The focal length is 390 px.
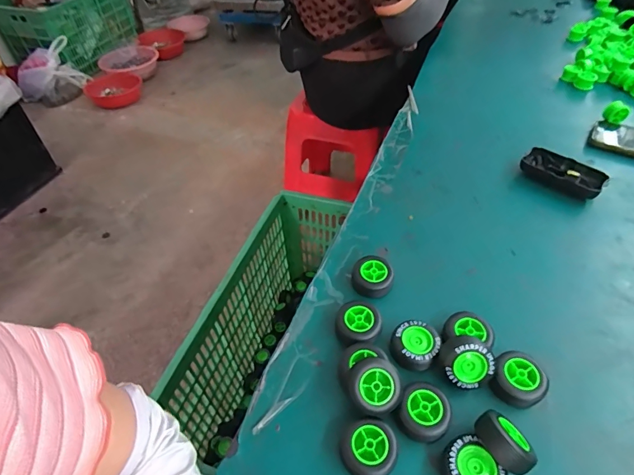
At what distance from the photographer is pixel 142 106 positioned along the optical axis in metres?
2.133

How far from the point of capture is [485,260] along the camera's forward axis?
1.617ft

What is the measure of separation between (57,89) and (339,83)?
2000 millimetres

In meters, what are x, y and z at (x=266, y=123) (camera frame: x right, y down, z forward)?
(-0.264, -0.596, 2.060)

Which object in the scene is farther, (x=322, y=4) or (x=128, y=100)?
(x=128, y=100)

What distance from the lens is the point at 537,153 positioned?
0.587 meters

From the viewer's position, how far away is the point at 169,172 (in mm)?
1686

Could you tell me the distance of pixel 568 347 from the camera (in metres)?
0.413

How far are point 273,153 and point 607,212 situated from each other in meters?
1.398

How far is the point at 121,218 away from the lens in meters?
1.538

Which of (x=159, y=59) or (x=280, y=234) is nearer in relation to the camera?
(x=280, y=234)

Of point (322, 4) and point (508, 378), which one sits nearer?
point (508, 378)

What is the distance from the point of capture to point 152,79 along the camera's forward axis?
240.3cm

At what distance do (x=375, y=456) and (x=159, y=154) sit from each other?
1723 millimetres

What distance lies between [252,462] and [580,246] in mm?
460

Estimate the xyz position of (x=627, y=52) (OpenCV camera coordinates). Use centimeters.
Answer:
(61.3, -36.6, 78.1)

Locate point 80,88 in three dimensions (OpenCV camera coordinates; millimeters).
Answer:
(-1363, -864, 2262)

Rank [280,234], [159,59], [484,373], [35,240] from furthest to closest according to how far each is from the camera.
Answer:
[159,59] → [35,240] → [280,234] → [484,373]

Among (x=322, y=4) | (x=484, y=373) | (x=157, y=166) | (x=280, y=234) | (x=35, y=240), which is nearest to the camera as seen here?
(x=484, y=373)

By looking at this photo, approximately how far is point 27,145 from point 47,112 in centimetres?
61.7

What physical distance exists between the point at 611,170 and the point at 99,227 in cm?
157.0

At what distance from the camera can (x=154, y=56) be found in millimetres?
2446

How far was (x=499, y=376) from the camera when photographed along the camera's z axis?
0.373 m
